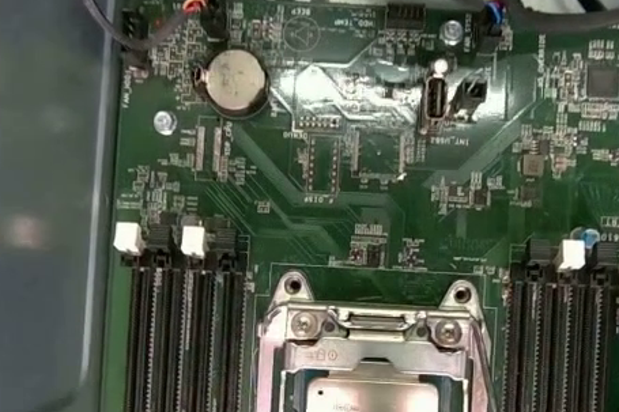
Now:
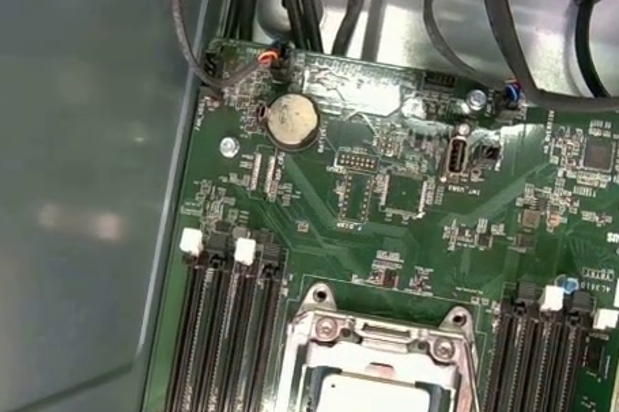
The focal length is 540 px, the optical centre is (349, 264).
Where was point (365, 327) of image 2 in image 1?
[350, 317]
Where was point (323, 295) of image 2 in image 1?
[296, 285]
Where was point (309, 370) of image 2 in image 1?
[290, 376]
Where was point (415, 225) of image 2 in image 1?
[397, 189]
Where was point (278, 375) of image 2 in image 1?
[254, 387]
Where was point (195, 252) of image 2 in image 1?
[134, 250]
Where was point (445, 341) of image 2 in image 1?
[449, 323]
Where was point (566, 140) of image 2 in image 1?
[563, 69]
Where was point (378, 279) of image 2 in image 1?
[360, 258]
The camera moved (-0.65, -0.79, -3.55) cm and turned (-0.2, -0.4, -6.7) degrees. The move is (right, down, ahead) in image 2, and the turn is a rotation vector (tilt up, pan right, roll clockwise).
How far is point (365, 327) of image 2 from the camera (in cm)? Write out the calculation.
Match in image 1: (350, 317)
Lens distortion: small
Without the rotation = (350, 317) rotated by (0.2, 0.4, 6.7) degrees = (348, 315)
Disparity in x = 348 − 365 = -17 px
Pixels from centre = 348 − 349 = -1 px
Depth = (focal length × move right − pixels from centre × move ahead) / disparity = (540 × (-0.65) − (-1) × (-3.55)) / (-17) = (-351 − 3.55) / (-17) = -354.55 / (-17) = 20.9 cm
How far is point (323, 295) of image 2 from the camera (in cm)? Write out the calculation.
Match in image 1: (296, 285)
Lens distortion: small
Without the rotation = (296, 285) rotated by (0.2, 0.4, 6.7) degrees = (298, 277)
Disparity in x = 298 − 323 = -25 px
Pixels from centre = 298 − 349 = -51 px
Depth = (focal length × move right − pixels from centre × move ahead) / disparity = (540 × (-0.65) − (-51) × (-3.55)) / (-25) = (-351 − 181.05) / (-25) = -532.05 / (-25) = 21.3 cm
